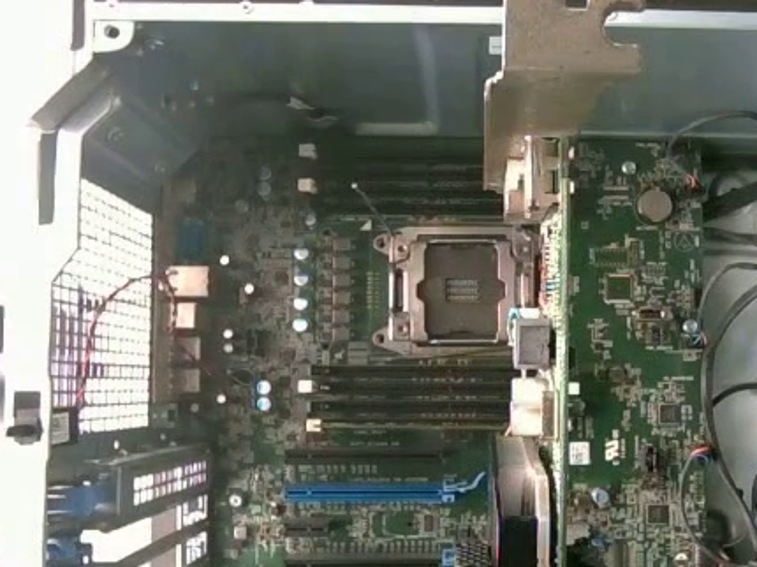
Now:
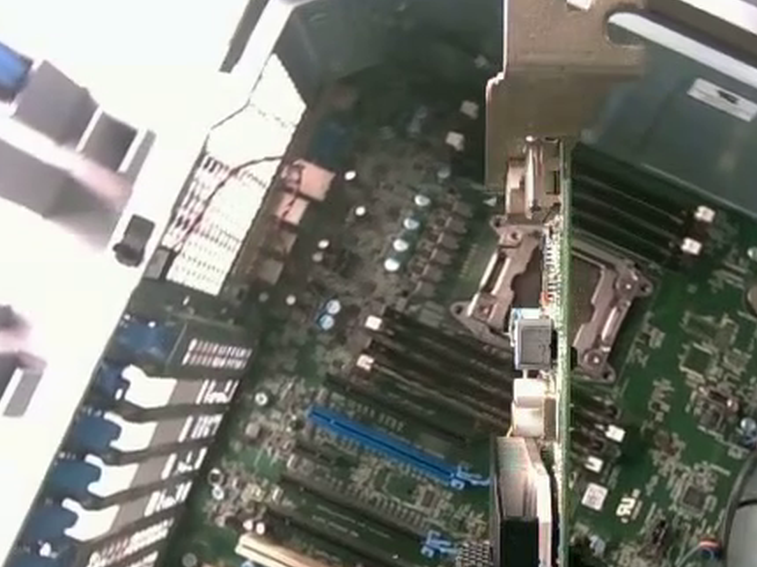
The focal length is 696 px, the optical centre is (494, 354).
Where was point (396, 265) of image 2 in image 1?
[305, 323]
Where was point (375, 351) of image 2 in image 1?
[320, 410]
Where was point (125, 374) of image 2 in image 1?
[83, 539]
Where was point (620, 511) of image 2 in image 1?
[608, 456]
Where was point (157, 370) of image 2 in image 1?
[111, 523]
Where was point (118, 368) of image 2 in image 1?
[73, 538]
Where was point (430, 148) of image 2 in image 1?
[289, 202]
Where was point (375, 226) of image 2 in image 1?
[270, 296]
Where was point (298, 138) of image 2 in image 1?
[159, 247]
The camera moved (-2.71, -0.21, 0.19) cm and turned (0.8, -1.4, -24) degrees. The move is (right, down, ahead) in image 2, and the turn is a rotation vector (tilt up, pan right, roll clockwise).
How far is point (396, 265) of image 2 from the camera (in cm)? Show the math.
Match in image 1: (305, 323)
Lens distortion: small
With the camera's turn undone = (305, 323) rotated by (-0.8, 1.4, 24) degrees = (350, 262)
Disparity in x = 350 - 396 = -46 px
Pixels from centre = 350 - 494 = -144 px
Depth = (focal length * move right - pixels from centre * move ahead) / disparity = (696 * (-2.71) - (-144) * 0.19) / (-46) = (-1886.16 - (-27.36)) / (-46) = -1858.8 / (-46) = 40.4 cm
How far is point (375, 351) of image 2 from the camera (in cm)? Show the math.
Match in image 1: (320, 410)
Lens distortion: small
With the camera's turn undone = (320, 410) rotated by (-0.8, 1.4, 24) degrees = (328, 347)
Disparity in x = 328 - 375 = -47 px
Pixels from centre = 328 - 494 = -166 px
Depth = (focal length * move right - pixels from centre * move ahead) / disparity = (696 * (-2.71) - (-166) * 0.19) / (-47) = (-1886.16 - (-31.54)) / (-47) = -1854.62 / (-47) = 39.5 cm
